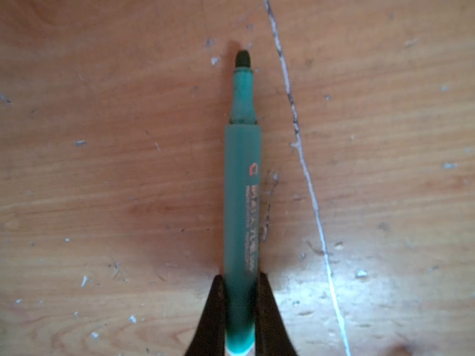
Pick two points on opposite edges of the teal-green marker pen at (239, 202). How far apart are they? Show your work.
Physical span ≈ 1.4 cm
Edge pixels: (224, 202), (259, 202)
Apparent span = 259 - 224 = 35 px
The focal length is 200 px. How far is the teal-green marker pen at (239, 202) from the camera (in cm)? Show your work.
Depth = focal length × physical span / apparent span = 200 × 1.4 / 35 = 8.0 cm
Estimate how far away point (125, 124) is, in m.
0.09
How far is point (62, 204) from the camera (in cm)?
10.3
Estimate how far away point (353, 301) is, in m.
0.10
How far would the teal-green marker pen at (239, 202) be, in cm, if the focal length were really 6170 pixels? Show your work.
Depth = focal length × physical span / apparent span = 6170 × 1.4 / 35 = 246.8 cm
